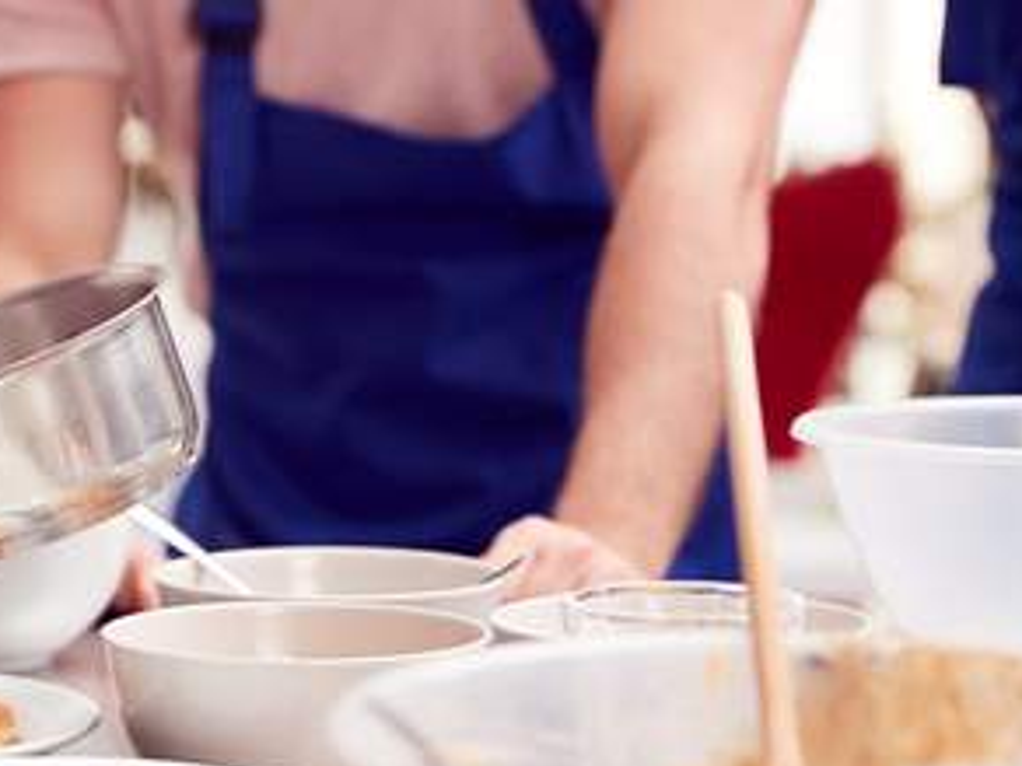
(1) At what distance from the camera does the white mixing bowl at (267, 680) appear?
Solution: 127.6cm
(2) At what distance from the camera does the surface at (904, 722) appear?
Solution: 105.3cm
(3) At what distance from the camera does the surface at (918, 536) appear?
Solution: 128.7cm
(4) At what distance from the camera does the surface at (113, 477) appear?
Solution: 137.0cm
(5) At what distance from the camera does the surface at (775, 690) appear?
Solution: 103.9cm
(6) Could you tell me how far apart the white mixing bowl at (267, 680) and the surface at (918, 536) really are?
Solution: 26.4cm
